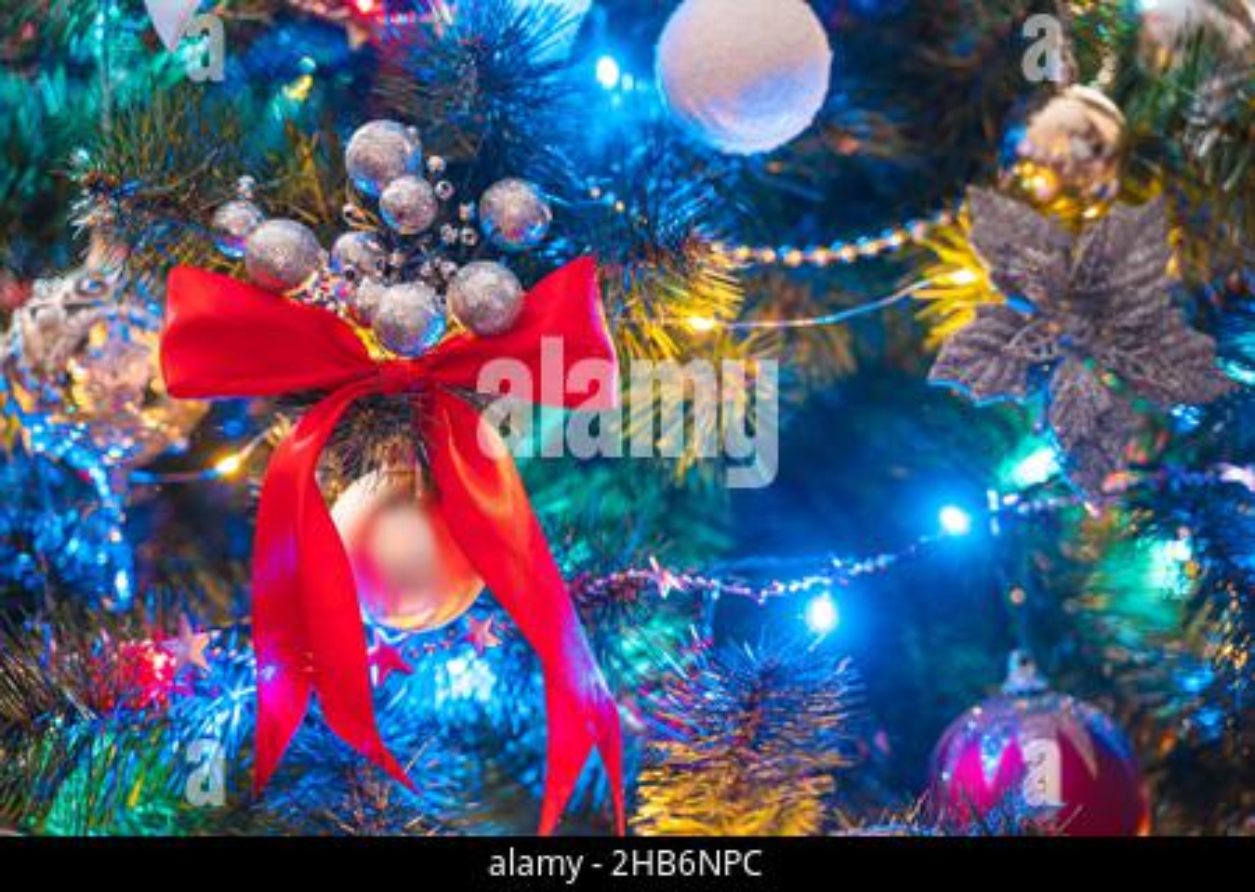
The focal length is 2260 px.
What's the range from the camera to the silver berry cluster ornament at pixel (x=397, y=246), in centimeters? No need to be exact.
74 centimeters
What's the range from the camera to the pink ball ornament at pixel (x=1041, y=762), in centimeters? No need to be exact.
83 centimeters
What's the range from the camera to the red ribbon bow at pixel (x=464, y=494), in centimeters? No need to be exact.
73 centimeters
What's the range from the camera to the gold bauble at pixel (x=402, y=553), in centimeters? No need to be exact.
73 centimeters
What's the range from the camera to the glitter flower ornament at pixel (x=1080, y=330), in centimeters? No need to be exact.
83 centimeters
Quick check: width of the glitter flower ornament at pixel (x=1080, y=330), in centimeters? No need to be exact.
10 centimeters
